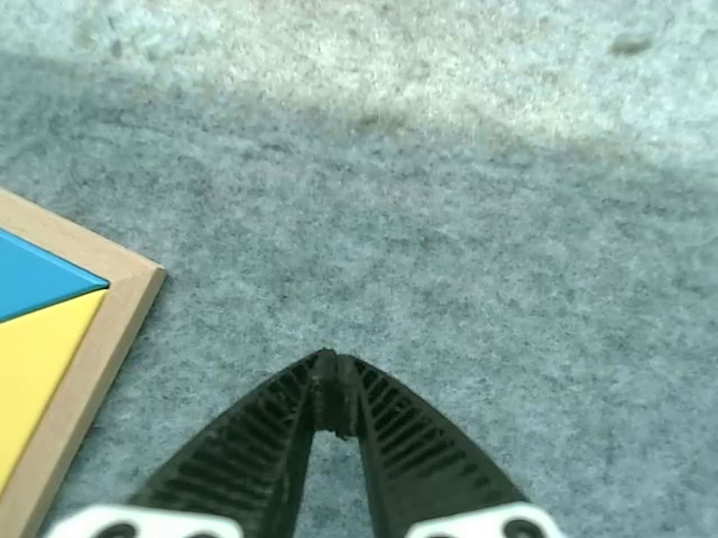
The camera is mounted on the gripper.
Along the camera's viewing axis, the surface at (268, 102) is 0.158m out.
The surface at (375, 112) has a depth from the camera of 0.157m.
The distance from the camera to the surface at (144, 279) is 0.146m.
